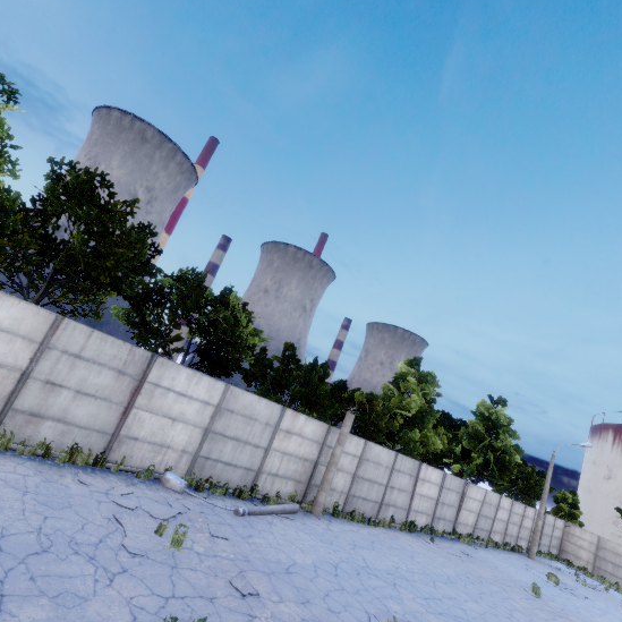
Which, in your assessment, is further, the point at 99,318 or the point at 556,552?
the point at 556,552

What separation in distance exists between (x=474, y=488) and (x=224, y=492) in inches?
806

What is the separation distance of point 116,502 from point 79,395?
11.9 feet

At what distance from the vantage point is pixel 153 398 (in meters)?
12.2

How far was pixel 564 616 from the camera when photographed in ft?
54.2

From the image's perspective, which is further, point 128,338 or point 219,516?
point 128,338

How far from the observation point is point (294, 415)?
52.6ft

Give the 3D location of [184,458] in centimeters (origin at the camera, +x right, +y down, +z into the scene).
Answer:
(-463, 538, 1297)

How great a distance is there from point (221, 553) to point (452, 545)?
18632 mm

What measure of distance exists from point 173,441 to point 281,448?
485 centimetres

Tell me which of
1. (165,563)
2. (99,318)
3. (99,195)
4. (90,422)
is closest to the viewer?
(165,563)

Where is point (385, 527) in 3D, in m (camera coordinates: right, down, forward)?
(3.92, 11.46, 19.13)

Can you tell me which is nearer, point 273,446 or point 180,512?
point 180,512

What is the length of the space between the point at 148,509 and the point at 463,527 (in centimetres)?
2430

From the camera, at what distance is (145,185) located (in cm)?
7387

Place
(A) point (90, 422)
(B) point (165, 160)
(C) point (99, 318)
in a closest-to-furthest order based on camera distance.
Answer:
(A) point (90, 422) → (C) point (99, 318) → (B) point (165, 160)

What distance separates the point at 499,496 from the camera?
28710 millimetres

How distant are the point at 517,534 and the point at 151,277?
35960 millimetres

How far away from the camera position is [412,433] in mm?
25234

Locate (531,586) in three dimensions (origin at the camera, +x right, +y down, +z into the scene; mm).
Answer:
(11290, 14143, 18760)

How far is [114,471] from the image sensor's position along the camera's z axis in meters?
11.0

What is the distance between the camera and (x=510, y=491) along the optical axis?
136ft

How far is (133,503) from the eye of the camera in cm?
934
